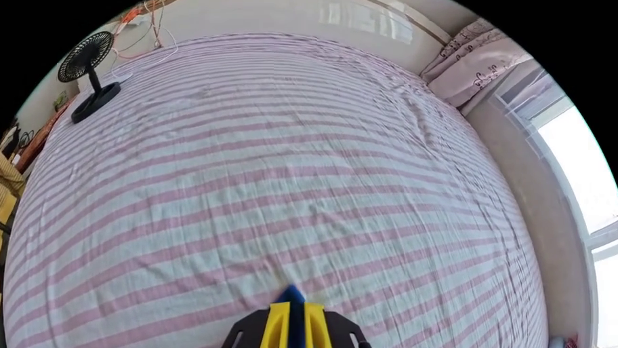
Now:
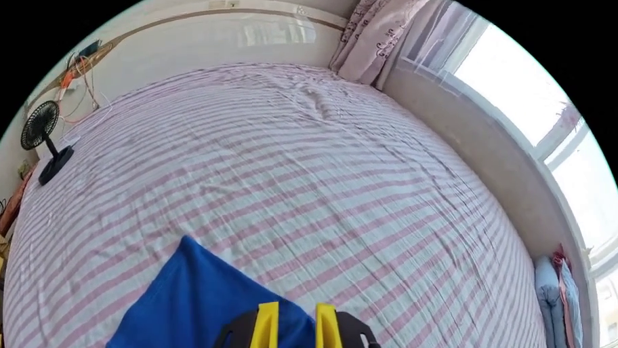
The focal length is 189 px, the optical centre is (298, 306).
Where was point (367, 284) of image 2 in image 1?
out of view
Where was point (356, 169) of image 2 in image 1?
[460, 235]
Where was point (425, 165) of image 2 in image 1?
[503, 232]
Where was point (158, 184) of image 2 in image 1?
[248, 179]
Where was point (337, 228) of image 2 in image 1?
[438, 313]
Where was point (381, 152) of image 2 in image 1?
[477, 212]
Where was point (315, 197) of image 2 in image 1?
[428, 268]
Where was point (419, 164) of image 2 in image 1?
[500, 231]
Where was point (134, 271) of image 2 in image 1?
[209, 317]
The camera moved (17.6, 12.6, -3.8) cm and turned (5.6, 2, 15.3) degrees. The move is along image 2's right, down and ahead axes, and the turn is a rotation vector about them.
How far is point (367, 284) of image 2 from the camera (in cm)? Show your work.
In image 1: out of view, so can't triangulate
Depth ≈ 32.4 cm
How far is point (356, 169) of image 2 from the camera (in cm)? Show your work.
In image 1: (460, 235)
Lens distortion: too large to triangulate
Depth ≈ 41.5 cm
